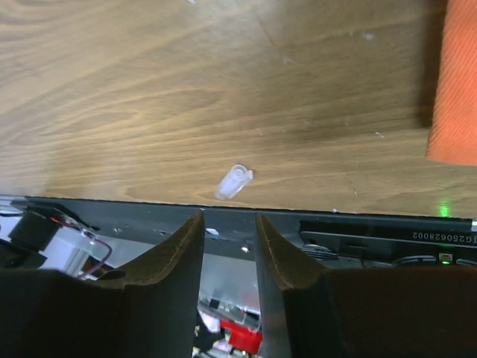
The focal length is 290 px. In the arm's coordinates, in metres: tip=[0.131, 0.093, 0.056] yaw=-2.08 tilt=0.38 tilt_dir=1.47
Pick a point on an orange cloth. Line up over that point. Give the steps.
Orange cloth: at (452, 137)
Where the gripper would land: (256, 149)
Gap right in the image ~ 0.071 m
Gap up in the image ~ 0.063 m
Image right, in the arm's axes = (cos(yaw), sin(yaw)) = (cos(-2.08), sin(-2.08)) = (-0.487, -0.873)
Image up, in the arm's axes = (-sin(yaw), cos(yaw)) = (0.873, -0.487)
Move = gap right * image right + gap up * image up = 0.071 * (-0.487, -0.873) + 0.063 * (0.873, -0.487) = (0.020, -0.093) m
New position = tip + move = (0.131, 0.093) + (0.020, -0.093) = (0.151, 0.000) m
Length of the move = sqrt(0.020**2 + (-0.093)**2) = 0.095 m
Lined up already (within 0.02 m)? 0.095 >= 0.02, so no
